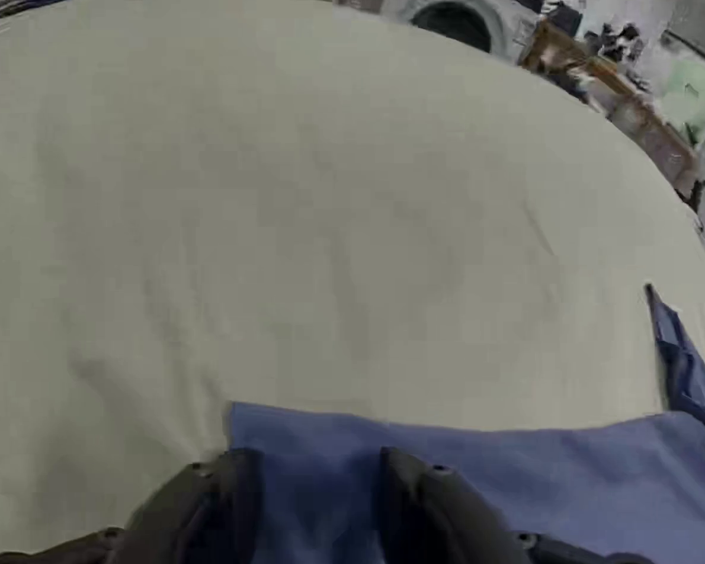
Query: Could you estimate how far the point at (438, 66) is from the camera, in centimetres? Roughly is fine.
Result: 43 cm
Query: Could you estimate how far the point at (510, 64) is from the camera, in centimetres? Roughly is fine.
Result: 71 cm
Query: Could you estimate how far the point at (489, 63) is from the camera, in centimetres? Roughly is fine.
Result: 60 cm
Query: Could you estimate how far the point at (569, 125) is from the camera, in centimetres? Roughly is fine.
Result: 51 cm
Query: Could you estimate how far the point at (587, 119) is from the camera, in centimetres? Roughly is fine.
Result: 66 cm
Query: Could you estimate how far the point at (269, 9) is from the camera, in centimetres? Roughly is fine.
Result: 41 cm
